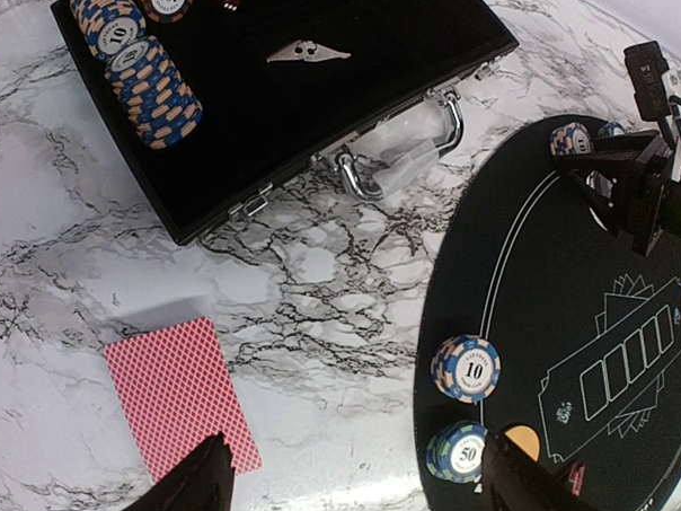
Seen from the camera, the spot at column 380, row 403 lies at a depth of 222 millimeters.
In this image, the spot at column 264, row 313 is behind the spot at column 182, row 445 by roughly 40 millimeters.
The distance between the camera and the spot at column 594, row 501 comes out to 252 millimeters.
The distance from the camera to the spot at column 454, row 297 is 242 millimeters.
The spot at column 50, row 377 lies at roughly 175 millimeters from the camera.
